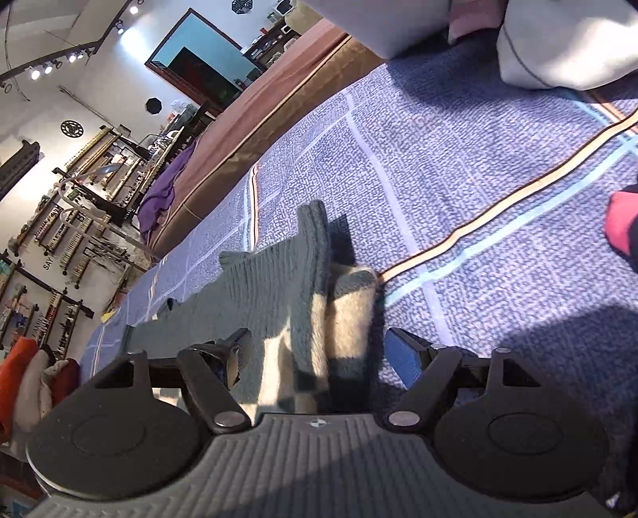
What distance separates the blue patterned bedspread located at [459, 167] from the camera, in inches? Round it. 6 in
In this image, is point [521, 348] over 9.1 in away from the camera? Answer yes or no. no
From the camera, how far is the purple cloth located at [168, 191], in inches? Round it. 38 in
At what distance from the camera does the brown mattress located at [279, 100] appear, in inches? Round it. 28 in
